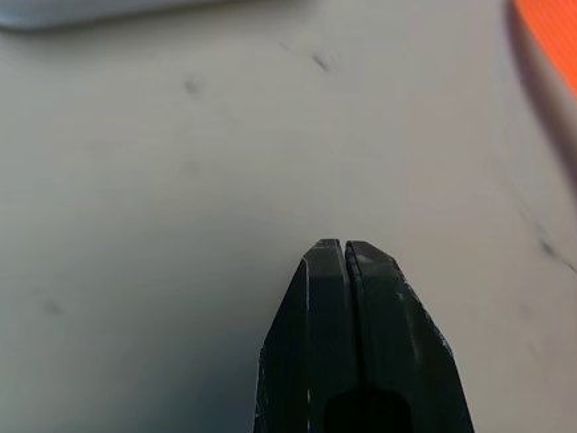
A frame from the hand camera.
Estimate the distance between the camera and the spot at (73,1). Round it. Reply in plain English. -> The spot at (73,1) appears at a camera distance of 13 cm.
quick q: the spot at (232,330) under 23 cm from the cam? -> Yep.
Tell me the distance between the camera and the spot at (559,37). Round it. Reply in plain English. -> Relative to the camera, the spot at (559,37) sits at a depth of 18 cm.
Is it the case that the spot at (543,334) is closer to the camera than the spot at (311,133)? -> Nope.
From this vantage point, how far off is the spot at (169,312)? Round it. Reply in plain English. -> Along the camera's viewing axis, the spot at (169,312) is 13 cm out.
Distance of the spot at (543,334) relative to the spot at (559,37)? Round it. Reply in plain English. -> The actual distance between the spot at (559,37) and the spot at (543,334) is close to 10 cm.
